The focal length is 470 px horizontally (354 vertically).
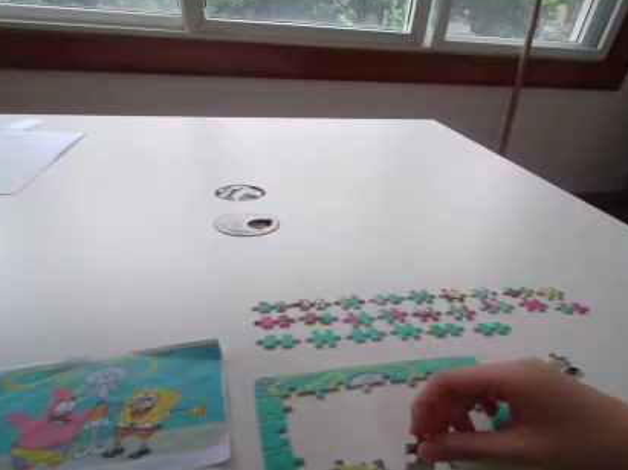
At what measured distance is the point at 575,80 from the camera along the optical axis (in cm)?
177.3

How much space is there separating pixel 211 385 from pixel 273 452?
0.069 metres

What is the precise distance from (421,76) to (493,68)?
0.273m

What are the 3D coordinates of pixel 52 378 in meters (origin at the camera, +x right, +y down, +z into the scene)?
(-0.161, 0.120, 0.303)

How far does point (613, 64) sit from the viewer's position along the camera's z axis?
5.801 ft

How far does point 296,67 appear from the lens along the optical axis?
1.622m

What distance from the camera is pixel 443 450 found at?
8.67 inches

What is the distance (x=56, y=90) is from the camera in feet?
5.403

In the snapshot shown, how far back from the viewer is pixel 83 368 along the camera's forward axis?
0.311 metres

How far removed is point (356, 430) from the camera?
263 mm

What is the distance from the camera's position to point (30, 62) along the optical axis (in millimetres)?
1607

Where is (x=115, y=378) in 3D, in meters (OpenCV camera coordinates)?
(-0.123, 0.120, 0.301)

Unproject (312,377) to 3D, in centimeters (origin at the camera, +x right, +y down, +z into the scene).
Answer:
(0.0, 12.3, 29.9)

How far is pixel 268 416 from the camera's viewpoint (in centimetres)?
27.1
